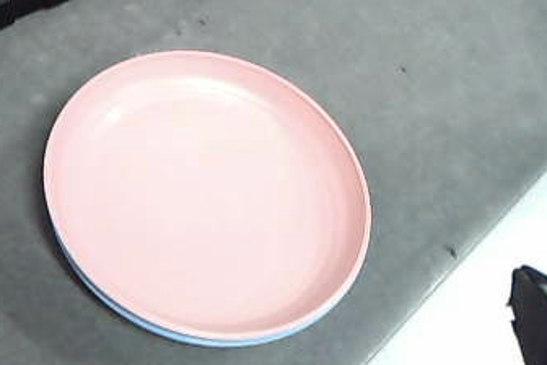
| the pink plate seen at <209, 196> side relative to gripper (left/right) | Left. |
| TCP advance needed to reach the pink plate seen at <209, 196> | 32.1 cm. |
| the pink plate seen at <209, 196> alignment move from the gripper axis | 1.9 cm left, then 14.4 cm down. |
